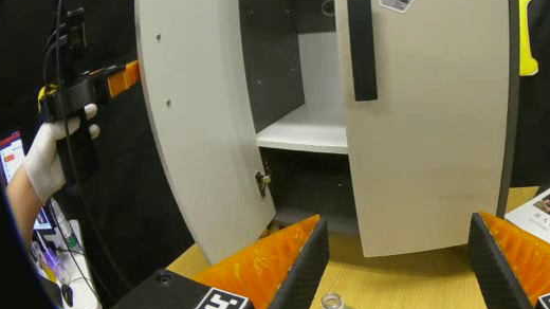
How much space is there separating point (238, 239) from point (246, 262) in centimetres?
57.2

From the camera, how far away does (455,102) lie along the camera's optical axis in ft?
1.32

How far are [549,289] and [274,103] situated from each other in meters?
0.71

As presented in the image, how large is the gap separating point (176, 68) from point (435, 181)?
477 mm

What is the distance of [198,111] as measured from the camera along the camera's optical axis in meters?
0.55

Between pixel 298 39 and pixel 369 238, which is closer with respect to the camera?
pixel 369 238

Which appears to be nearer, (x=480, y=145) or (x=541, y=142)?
(x=480, y=145)

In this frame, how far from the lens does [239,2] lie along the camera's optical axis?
0.58 m

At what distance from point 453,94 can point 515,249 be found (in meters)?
0.37

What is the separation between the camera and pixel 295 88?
0.81 meters

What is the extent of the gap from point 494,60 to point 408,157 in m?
0.22

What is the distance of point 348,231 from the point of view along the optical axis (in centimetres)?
64.3

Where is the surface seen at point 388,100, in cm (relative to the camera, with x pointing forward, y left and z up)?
(44.1, -16.5, 9.0)

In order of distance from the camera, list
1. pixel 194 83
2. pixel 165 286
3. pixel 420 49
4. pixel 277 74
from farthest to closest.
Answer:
1. pixel 277 74
2. pixel 194 83
3. pixel 420 49
4. pixel 165 286

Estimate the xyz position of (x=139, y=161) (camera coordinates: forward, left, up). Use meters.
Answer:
(1.012, 0.484, -0.046)

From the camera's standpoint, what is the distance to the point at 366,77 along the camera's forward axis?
423 mm

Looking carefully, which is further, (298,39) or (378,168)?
(298,39)

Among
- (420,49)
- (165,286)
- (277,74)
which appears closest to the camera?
(165,286)

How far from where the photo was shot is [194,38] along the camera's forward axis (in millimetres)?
511

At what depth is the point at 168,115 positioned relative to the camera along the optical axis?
19.62 inches

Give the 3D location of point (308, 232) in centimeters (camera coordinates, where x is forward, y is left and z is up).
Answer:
(14.8, -1.3, -4.2)

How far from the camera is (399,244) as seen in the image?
56.9 cm

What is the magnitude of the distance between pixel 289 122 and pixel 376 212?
1.075ft
